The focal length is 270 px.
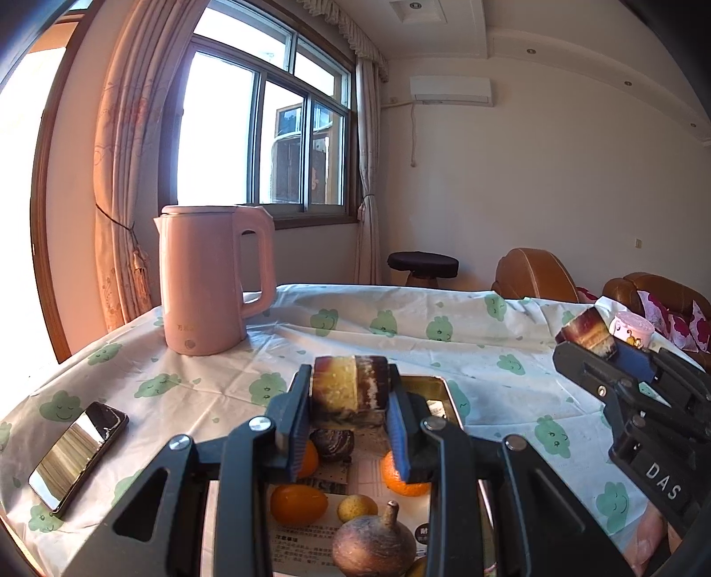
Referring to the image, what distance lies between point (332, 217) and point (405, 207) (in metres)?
0.865

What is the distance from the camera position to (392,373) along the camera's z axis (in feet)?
0.347

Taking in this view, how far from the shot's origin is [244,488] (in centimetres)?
5.0

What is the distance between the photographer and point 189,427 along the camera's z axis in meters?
0.217

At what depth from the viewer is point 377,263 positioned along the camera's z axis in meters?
2.455

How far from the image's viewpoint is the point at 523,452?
0.189ft

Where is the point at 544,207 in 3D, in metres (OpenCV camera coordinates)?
(1.767, -0.865, 1.867)

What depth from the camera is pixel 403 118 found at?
7.133 feet

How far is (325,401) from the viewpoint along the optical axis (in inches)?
3.73

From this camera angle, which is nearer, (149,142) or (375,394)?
(375,394)

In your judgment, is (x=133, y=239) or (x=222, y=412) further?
(x=133, y=239)

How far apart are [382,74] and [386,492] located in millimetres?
3079

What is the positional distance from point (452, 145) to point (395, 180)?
26.45 inches

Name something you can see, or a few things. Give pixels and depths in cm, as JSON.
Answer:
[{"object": "tin tray", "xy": [438, 390], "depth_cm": 25.1}]

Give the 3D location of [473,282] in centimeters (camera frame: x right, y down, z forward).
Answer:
(118.3, -20.6, 237.7)

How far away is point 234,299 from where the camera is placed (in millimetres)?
379

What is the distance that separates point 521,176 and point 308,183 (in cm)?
186.0

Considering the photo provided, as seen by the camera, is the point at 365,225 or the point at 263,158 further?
the point at 365,225
